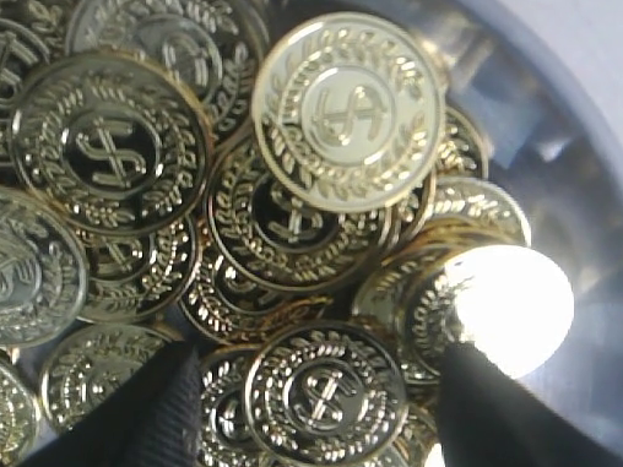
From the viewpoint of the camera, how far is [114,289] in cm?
11.8

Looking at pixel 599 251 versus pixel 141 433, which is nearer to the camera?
pixel 141 433

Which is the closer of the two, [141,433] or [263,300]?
[141,433]

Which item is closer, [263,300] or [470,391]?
[470,391]

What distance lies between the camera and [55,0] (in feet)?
0.328

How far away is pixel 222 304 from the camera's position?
12.2 centimetres

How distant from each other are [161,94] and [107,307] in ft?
0.143

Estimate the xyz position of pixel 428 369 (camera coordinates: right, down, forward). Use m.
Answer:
(0.024, 0.027, 0.123)

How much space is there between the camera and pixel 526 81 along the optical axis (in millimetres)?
110

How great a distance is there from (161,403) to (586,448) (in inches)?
2.36

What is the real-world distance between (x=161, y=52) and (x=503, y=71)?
2.38 inches

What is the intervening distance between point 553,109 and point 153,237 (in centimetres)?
7.9

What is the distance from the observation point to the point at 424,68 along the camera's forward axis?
0.344 ft

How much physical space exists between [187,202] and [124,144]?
0.050 ft

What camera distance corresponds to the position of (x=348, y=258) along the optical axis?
0.115m

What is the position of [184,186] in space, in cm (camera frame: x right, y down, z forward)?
(-2.3, -0.9, 11.0)

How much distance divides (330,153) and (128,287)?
0.048 metres

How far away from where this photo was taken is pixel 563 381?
12.6cm

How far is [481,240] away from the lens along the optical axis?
0.115 meters

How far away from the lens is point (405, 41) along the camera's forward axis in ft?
0.334

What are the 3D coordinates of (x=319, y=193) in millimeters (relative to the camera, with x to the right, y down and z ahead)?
(1, -7, 106)
